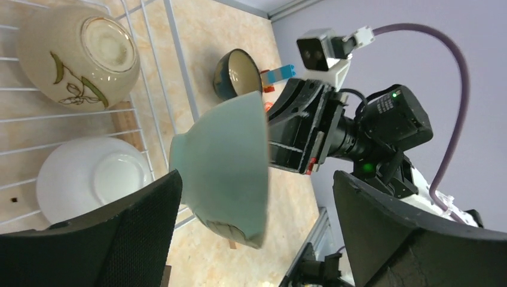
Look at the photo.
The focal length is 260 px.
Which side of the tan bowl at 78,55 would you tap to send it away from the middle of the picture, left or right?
right

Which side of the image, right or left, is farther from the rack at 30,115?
right

